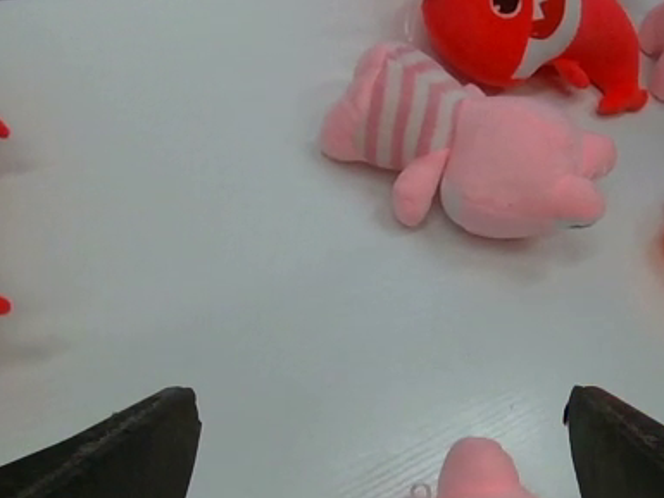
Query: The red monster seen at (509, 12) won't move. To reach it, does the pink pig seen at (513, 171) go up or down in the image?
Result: Up.
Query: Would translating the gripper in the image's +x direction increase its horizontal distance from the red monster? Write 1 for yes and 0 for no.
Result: 0
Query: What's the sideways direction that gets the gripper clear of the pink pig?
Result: Left.
